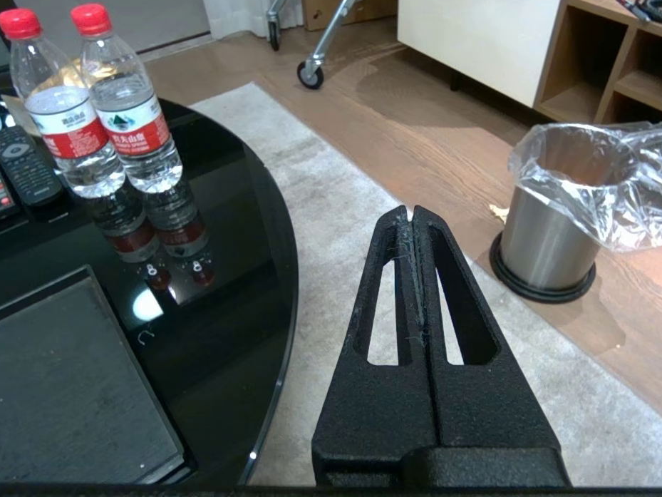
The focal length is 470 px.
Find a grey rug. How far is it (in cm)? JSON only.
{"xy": [628, 449], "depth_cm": 78.5}
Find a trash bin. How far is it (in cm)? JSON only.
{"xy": [599, 196], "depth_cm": 76.7}
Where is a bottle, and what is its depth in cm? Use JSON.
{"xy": [48, 84], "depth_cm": 44.4}
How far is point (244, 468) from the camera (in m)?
0.353
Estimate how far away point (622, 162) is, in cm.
85.9
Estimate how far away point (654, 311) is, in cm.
97.5
